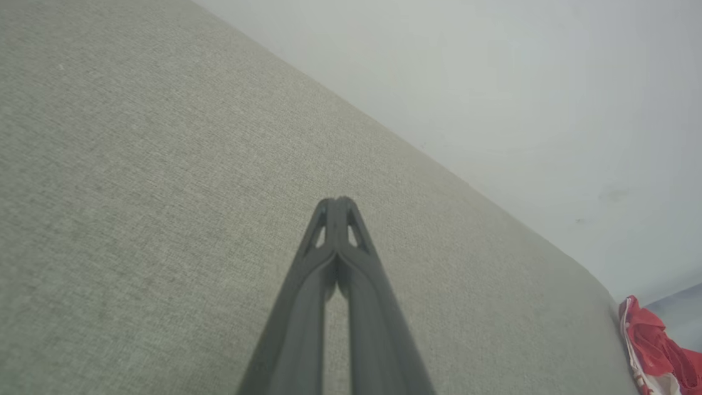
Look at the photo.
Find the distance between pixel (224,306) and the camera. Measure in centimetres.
17.5 cm.
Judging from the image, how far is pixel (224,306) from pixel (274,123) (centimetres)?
18.1 cm.
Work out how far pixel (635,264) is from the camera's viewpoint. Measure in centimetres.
86.8 cm.
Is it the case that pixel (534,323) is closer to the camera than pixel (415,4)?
Yes.
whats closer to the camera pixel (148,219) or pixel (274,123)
Pixel (148,219).
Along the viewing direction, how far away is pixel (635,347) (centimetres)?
45.0 cm.
